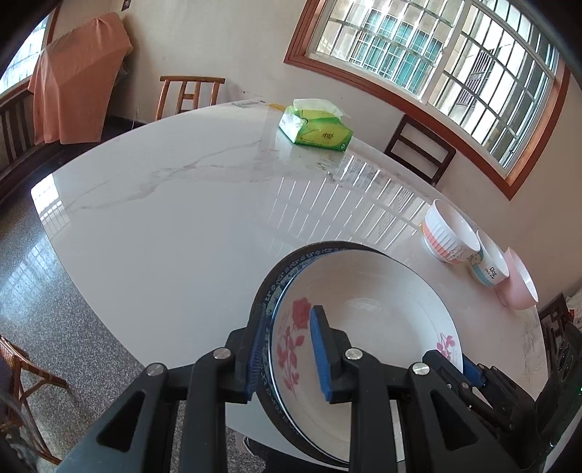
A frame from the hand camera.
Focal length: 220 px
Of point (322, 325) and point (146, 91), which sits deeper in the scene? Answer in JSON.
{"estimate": "point (146, 91)"}
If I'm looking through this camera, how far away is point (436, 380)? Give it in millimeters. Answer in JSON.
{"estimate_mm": 56}
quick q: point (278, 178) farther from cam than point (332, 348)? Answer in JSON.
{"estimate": true}
